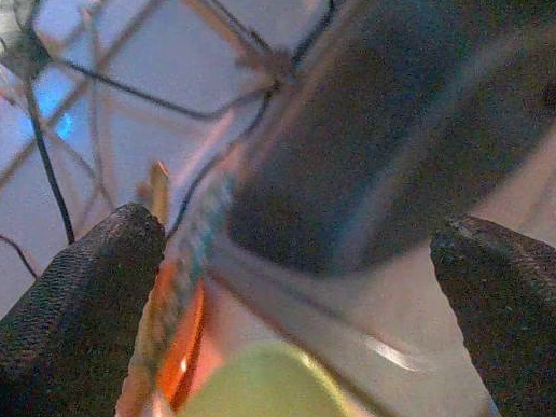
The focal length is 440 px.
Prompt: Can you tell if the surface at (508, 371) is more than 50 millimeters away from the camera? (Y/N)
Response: Y

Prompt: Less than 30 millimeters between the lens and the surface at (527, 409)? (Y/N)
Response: N

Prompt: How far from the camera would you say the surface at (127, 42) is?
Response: approx. 497 millimeters

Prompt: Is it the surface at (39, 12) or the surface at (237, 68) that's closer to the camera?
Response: the surface at (39, 12)

